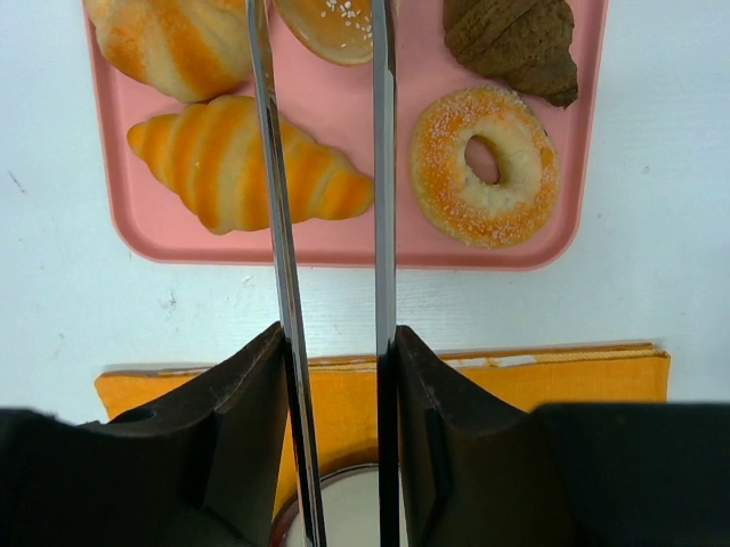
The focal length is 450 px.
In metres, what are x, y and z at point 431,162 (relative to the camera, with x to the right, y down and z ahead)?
(0.040, -0.067, 0.252)

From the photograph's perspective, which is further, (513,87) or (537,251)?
(537,251)

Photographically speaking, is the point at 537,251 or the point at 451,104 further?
the point at 537,251

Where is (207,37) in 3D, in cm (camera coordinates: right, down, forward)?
(-8.0, -12.7, 22.9)

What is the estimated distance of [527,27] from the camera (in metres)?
0.222

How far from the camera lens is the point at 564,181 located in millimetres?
281

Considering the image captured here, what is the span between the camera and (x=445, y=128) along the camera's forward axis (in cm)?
24.6

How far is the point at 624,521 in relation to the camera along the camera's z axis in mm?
29

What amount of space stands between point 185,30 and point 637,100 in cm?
26.3

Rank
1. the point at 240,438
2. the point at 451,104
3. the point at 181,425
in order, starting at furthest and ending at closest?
the point at 451,104 > the point at 240,438 > the point at 181,425

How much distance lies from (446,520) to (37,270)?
1.185 feet

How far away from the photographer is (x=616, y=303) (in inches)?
11.94

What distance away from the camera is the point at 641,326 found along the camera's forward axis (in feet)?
1.005

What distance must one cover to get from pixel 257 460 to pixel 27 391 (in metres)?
0.355

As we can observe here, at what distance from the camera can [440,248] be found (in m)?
0.298

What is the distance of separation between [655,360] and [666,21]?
0.212 metres

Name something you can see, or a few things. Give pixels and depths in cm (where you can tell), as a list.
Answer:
- striped bun (171, 46): 22.9 cm
- ring doughnut (486, 165)
- croissant (245, 171): 24.6 cm
- bread (331, 27)
- brown pastry (513, 46): 22.8 cm
- tray (342, 234): 30.0 cm

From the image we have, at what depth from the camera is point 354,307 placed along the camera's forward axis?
1.035ft
